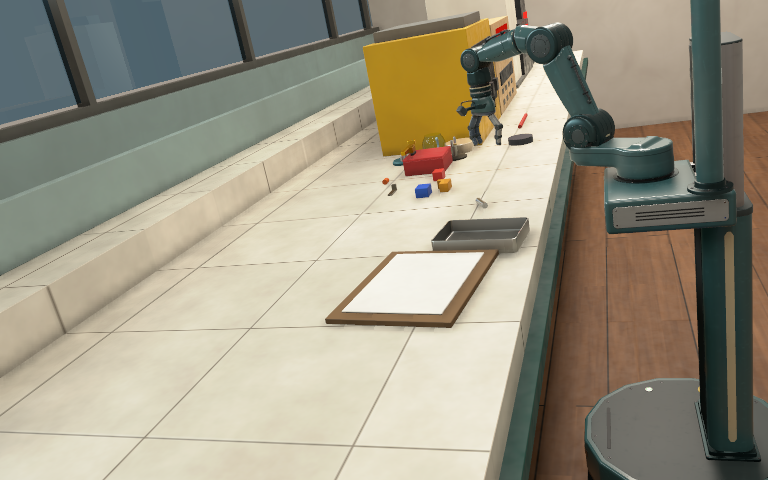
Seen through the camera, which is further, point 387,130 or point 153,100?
point 153,100

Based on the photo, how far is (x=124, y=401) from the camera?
1.15 metres

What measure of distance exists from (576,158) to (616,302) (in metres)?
1.60

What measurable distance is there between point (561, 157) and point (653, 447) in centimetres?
98.4

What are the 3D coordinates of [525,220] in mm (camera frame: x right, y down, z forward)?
(332, -46, 1559)

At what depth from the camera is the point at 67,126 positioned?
266.1cm

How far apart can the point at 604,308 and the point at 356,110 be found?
4.963 feet

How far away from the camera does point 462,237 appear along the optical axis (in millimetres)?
1601

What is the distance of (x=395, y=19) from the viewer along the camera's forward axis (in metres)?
6.47

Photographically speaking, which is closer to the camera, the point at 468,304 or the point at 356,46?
the point at 468,304

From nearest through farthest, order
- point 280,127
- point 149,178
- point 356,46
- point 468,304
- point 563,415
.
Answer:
1. point 468,304
2. point 149,178
3. point 563,415
4. point 280,127
5. point 356,46

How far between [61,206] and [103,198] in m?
0.16

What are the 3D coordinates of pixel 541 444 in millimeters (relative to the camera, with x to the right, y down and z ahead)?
(527, 684, 2222)

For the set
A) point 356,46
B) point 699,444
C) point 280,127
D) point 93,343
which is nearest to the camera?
point 93,343

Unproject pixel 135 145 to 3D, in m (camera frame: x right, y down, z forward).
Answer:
(-1.134, -0.431, 3.030)

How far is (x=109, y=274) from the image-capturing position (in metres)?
1.64

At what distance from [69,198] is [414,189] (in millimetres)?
1002

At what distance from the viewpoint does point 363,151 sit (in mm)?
2835

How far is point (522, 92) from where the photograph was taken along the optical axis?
3.54 meters

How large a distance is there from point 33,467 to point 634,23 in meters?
6.03

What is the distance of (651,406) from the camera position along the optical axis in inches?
75.47

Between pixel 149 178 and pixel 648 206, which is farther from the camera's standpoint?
pixel 149 178

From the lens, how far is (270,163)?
2443 millimetres
